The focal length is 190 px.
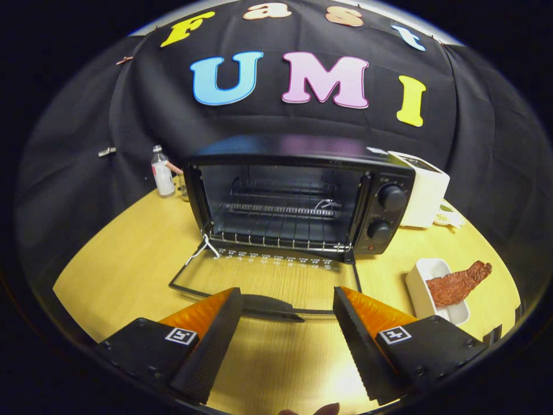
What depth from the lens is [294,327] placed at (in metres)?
0.200

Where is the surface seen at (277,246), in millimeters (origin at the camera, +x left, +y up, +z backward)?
(-1, -73, -303)

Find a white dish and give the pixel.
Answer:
(423, 276)

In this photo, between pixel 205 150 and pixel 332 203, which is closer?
pixel 205 150

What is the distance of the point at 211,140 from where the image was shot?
2.430 feet

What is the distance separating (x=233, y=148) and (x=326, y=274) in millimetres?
266

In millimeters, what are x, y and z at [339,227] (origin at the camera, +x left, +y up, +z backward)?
(-115, -41, -329)

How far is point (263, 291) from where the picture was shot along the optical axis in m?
0.260

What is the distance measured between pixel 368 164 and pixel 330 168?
0.048m

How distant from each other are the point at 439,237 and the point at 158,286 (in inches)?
24.08

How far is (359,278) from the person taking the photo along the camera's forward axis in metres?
0.258

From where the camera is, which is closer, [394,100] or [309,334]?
[309,334]

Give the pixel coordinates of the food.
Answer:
(458,283)

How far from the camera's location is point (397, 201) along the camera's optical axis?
0.210m

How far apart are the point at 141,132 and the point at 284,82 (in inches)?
28.03

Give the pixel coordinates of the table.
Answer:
(127, 265)

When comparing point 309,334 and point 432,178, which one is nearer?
point 309,334

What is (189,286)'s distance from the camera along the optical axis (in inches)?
10.49

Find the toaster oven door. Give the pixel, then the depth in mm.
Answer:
[265,279], 281 mm

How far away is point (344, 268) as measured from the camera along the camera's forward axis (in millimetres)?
287

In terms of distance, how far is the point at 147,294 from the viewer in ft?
0.783
